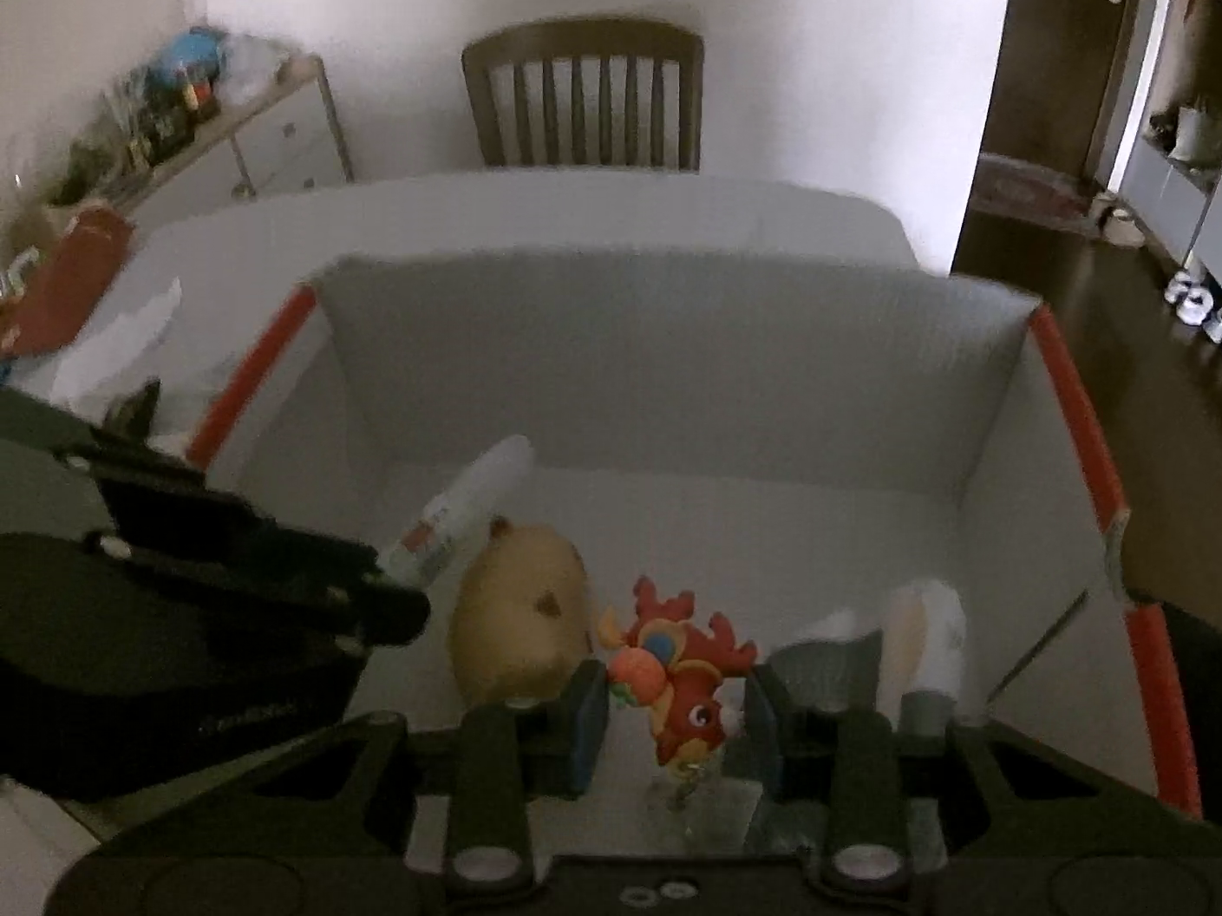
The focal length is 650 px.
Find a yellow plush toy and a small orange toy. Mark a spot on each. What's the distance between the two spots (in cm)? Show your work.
Yellow plush toy: pixel (518, 637), depth ≈ 19.1 cm
Small orange toy: pixel (667, 668), depth ≈ 14.7 cm
Gap across the image ≈ 4.7 cm
Depth gap = 19.1 - 14.7 = 4.4 cm
Straight-line distance = √(gap across the image² + depth gap²) = √(4.7² + 4.4²) = 6.4 cm
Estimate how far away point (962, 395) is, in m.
0.228
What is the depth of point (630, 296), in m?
0.215
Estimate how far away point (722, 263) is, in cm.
20.1
